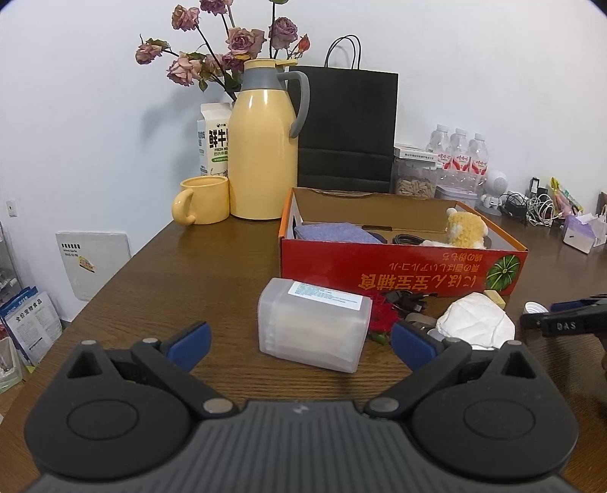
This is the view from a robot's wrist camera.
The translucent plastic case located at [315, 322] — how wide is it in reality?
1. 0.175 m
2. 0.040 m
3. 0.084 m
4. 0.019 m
3

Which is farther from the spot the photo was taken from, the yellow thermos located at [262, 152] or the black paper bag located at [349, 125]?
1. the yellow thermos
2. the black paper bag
2

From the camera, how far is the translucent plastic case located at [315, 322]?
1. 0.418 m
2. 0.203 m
2

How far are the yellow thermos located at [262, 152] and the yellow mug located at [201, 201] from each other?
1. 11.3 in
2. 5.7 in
2

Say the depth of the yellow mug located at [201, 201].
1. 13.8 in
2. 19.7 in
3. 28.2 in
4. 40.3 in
2

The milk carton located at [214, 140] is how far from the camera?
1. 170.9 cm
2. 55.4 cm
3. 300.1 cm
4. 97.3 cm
2

